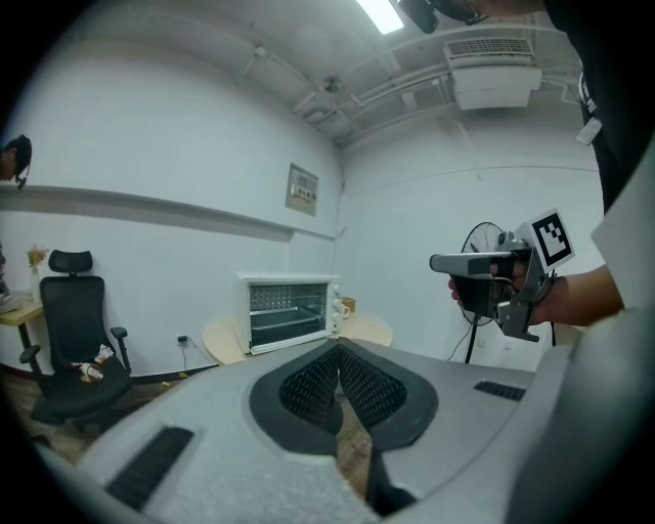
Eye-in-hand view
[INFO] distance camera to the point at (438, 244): 1.36 m
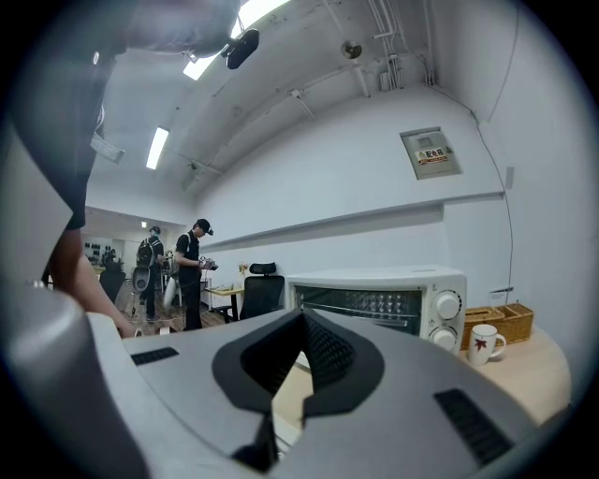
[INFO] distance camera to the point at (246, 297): 1.63 m
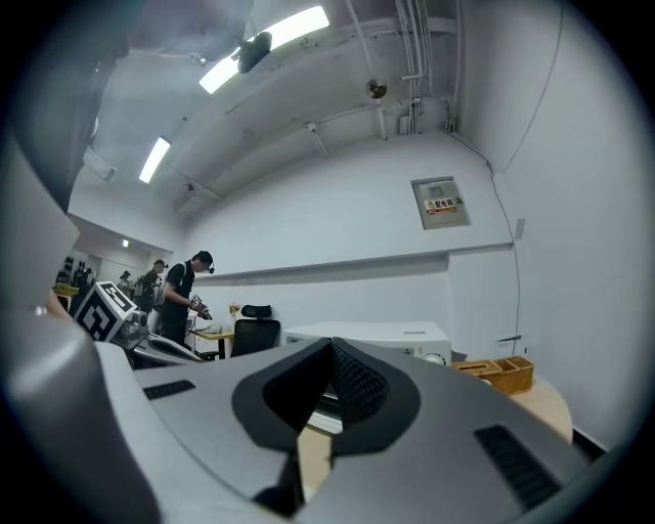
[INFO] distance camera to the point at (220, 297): 2.14 m
